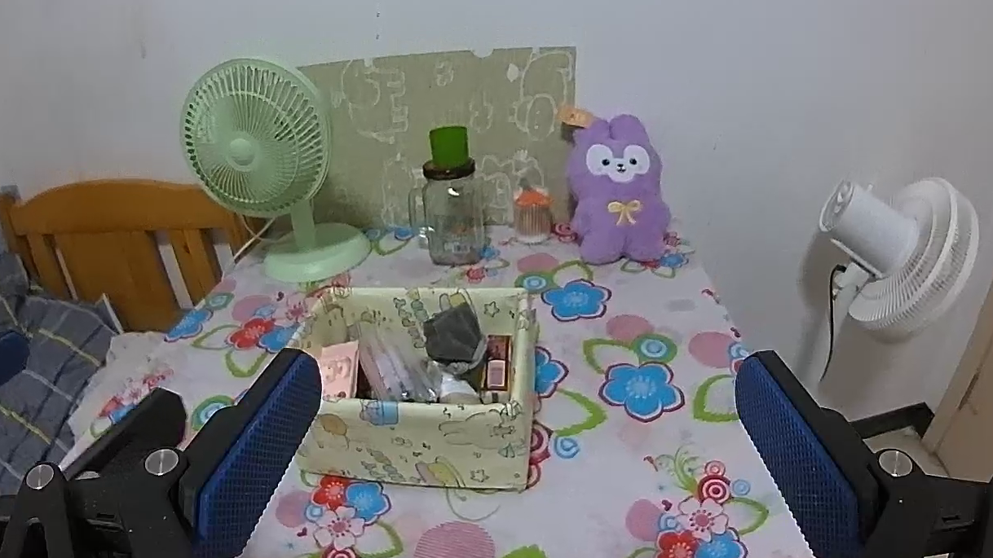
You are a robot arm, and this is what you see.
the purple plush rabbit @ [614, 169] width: 12.2 centimeters
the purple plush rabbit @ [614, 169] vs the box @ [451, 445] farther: The purple plush rabbit
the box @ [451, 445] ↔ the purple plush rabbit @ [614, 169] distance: 45.5 centimeters
